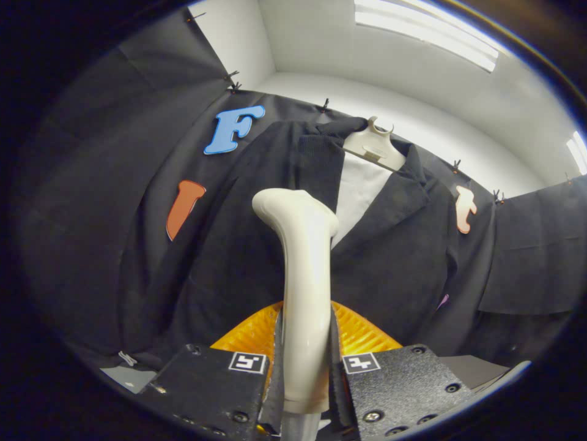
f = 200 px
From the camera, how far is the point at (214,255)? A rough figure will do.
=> 0.22 m
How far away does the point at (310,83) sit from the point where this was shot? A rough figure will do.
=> 1.66 m
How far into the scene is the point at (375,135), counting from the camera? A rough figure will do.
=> 0.35 m
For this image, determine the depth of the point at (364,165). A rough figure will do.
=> 0.29 m
